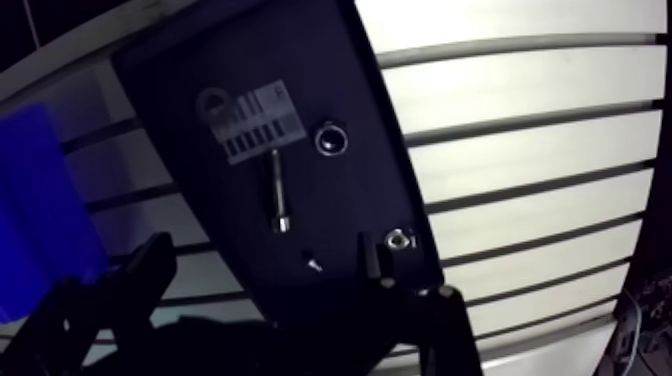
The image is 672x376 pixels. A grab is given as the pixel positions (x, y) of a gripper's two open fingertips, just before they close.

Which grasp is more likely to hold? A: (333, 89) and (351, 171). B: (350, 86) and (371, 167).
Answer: A

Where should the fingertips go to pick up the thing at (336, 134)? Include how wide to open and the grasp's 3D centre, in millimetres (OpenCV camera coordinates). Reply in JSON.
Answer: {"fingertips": [[297, 135], [366, 133]], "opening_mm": 39, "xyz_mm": [0, -36, 212]}

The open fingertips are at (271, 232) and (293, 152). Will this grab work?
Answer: No

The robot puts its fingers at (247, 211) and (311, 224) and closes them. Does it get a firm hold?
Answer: Yes

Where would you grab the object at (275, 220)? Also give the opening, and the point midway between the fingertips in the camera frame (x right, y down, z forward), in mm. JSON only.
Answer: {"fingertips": [[235, 192], [329, 198]], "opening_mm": 57, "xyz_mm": [-30, -2, 230]}

